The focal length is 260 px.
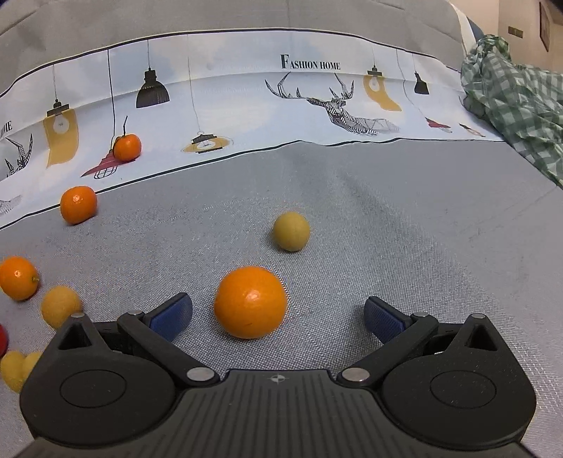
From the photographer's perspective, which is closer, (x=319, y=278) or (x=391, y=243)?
(x=319, y=278)

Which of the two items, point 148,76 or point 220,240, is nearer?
point 220,240

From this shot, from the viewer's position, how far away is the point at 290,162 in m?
0.275

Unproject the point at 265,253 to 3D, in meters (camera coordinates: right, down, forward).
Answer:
(-0.009, 0.012, 0.175)

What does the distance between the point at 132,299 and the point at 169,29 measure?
0.424 meters

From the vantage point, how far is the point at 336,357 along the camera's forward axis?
0.121m

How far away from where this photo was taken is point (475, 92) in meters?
0.548

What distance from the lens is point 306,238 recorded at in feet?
0.585

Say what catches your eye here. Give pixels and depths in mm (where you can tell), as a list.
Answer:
- yellow-green fruit [291, 231]: 175 mm
- green checked cloth [517, 94]
- large orange [251, 302]: 118 mm

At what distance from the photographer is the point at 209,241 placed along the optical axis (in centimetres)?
18.3

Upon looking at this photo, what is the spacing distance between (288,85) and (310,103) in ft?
0.204

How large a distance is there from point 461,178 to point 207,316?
333 mm

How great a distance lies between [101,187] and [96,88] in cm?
20.8

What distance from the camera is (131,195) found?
0.229 meters

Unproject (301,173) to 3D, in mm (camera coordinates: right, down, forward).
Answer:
(22, -61, 256)

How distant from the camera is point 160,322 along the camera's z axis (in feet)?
0.319

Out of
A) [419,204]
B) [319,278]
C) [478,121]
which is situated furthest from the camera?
[478,121]

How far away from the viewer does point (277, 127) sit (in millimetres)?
354
